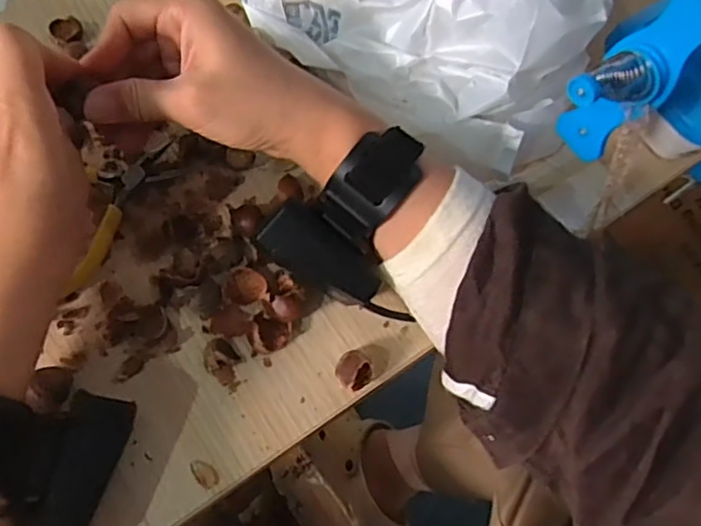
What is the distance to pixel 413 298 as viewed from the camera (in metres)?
0.334

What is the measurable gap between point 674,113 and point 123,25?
1.093ft

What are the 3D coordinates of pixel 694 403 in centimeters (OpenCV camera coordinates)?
(14.7, 6.0, 28.4)

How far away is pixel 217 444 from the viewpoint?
31.4 cm

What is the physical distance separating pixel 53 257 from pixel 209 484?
0.136 m

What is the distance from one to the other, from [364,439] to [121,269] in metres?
0.615

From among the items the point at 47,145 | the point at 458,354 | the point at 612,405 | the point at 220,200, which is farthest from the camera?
the point at 220,200

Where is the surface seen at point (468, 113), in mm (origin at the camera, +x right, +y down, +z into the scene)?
(68, -88, 360)

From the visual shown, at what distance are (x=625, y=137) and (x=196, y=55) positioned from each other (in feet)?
0.744

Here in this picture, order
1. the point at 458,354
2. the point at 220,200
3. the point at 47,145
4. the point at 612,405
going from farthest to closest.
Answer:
the point at 220,200 → the point at 458,354 → the point at 612,405 → the point at 47,145

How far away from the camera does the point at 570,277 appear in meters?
0.304

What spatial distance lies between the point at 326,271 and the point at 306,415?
77 millimetres

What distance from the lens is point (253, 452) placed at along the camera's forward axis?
315 millimetres

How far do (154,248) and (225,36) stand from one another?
0.433ft

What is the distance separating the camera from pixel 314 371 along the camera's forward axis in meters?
0.337

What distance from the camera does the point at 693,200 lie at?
1.074 m

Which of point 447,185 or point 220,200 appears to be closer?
point 447,185

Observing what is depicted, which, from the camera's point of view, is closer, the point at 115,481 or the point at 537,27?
the point at 115,481

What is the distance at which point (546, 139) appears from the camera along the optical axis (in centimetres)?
40.4

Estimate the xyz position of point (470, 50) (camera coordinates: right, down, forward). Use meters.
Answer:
(0.068, -0.122, 0.350)

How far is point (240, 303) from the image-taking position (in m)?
0.346

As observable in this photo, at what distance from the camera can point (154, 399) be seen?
0.318 m

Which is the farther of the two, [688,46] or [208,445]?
[208,445]
